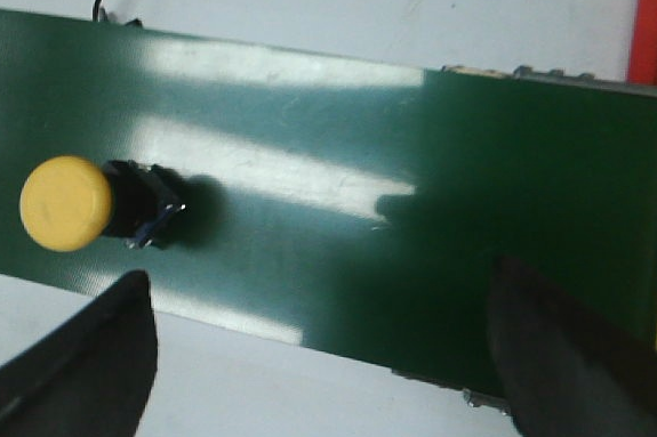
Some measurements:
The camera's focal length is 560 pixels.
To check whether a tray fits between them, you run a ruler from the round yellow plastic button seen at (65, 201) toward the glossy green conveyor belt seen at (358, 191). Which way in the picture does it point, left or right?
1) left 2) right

2

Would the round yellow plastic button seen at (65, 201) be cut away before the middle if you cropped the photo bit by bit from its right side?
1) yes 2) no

2

